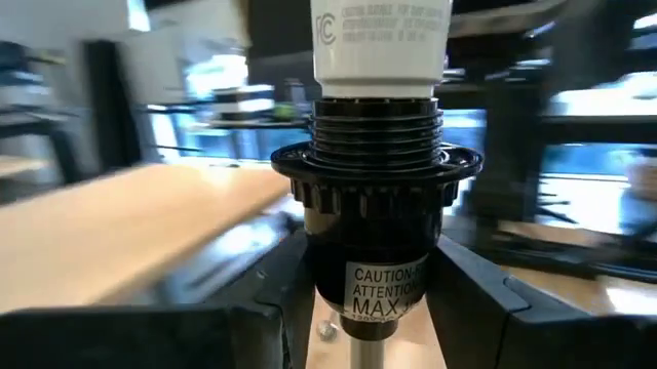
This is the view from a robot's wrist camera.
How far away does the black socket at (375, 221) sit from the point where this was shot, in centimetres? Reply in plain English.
The black socket at (375, 221) sits 7.8 cm from the camera.
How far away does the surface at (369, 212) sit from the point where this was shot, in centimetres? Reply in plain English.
The surface at (369, 212) sits 7.5 cm from the camera.
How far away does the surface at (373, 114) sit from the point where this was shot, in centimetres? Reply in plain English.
The surface at (373, 114) sits 7.5 cm from the camera.
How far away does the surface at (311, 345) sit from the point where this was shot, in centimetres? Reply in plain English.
The surface at (311, 345) sits 42.7 cm from the camera.
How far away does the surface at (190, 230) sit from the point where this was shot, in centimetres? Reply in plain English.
The surface at (190, 230) sits 62.8 cm from the camera.
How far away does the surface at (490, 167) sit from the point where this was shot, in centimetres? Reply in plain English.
The surface at (490, 167) sits 55.0 cm from the camera.
